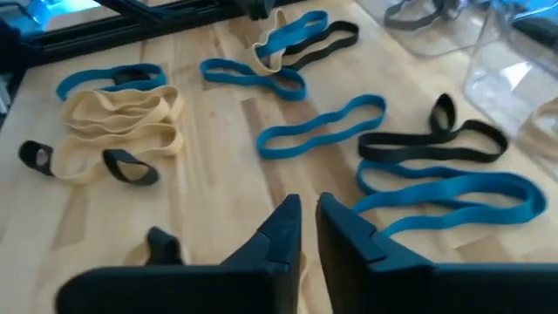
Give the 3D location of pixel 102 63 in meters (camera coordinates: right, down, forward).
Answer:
(-0.292, -0.151, 0.450)

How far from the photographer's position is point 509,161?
0.275m

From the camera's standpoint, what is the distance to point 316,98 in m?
0.356

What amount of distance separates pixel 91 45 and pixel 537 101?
636mm

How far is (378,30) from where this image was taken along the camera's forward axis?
0.435 m

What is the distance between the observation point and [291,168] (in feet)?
0.969

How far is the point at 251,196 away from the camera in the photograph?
0.280m

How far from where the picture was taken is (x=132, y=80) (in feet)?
1.280

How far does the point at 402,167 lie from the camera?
0.273 metres

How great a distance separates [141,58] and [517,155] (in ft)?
1.688

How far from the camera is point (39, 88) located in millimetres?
423

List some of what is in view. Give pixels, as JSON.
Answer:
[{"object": "blue rubber band", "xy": [322, 125]}]

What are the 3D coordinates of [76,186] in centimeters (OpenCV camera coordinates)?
(-22.7, 3.2, 30.6)

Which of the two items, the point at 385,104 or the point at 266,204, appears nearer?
the point at 266,204

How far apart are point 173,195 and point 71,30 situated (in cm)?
40.8

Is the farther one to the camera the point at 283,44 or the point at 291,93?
the point at 283,44

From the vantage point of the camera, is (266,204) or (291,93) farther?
(291,93)

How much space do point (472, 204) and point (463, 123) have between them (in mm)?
98
